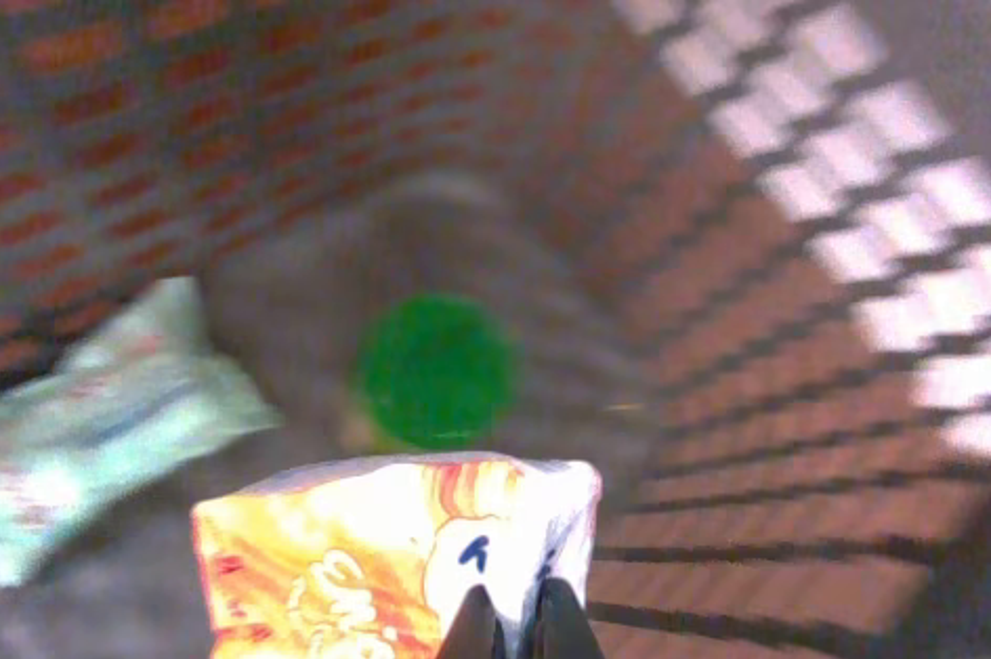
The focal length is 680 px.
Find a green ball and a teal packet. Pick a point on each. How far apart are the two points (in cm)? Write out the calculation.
Green ball: at (437, 366), depth ≈ 29.7 cm
Teal packet: at (24, 460), depth ≈ 26.5 cm
Offset in the image plane ≈ 16.3 cm
Depth offset = 29.7 − 26.5 = 3.2 cm
Distance = √(offset in the image plane² + depth offset²) = √(16.3² + 3.2²) = 16.6 cm
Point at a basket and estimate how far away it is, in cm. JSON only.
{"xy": [840, 210], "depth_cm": 28.1}
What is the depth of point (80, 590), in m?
0.295
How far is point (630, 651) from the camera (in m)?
0.236
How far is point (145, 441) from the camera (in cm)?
29.0
